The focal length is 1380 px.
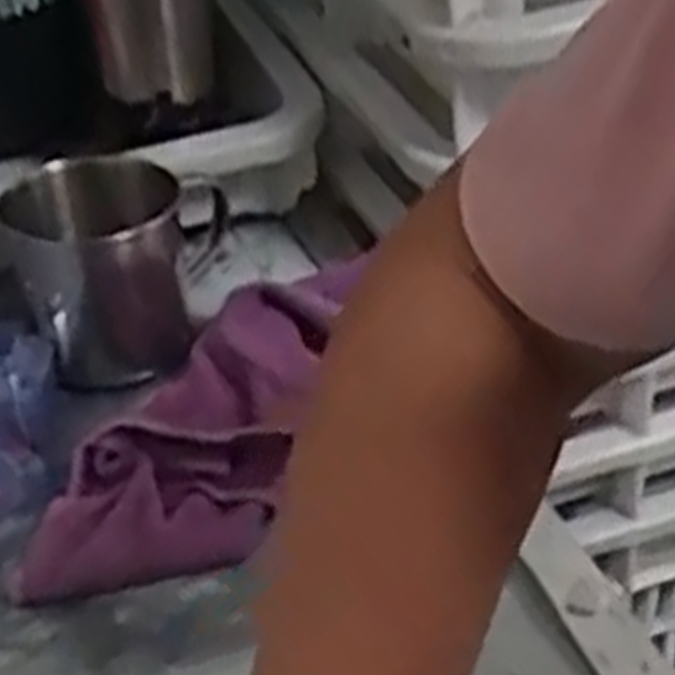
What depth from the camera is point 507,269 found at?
0.362 m

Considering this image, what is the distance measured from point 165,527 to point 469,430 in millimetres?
207

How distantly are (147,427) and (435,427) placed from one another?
22.7cm

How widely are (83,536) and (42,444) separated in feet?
0.267

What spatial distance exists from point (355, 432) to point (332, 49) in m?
0.390

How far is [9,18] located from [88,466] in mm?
247

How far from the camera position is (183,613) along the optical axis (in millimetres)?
514

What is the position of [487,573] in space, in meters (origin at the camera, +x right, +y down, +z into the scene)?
(0.039, 0.061, 0.353)

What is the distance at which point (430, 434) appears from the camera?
1.173ft

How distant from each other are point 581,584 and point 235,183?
28.7cm

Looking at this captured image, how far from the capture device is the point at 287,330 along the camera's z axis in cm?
59.2

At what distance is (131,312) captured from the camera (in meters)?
0.623

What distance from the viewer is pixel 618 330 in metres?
0.357

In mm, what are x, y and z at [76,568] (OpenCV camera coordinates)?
(-100, 88, 521)

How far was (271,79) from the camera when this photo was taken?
0.706 meters

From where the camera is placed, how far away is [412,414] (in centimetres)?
36.1

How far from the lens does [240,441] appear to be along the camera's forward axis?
56.3 centimetres

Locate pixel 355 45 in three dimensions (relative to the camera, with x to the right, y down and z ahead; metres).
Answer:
(0.009, -0.149, 0.721)
